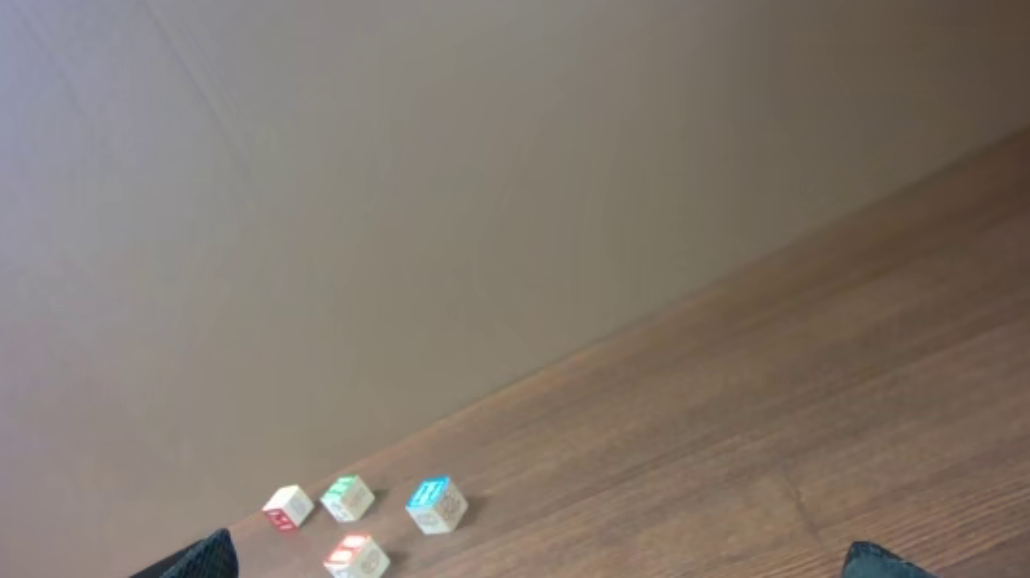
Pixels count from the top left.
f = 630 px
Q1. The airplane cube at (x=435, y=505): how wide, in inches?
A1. 1.6 inches or so.

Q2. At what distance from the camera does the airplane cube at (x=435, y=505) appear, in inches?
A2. About 18.4 inches from the camera.

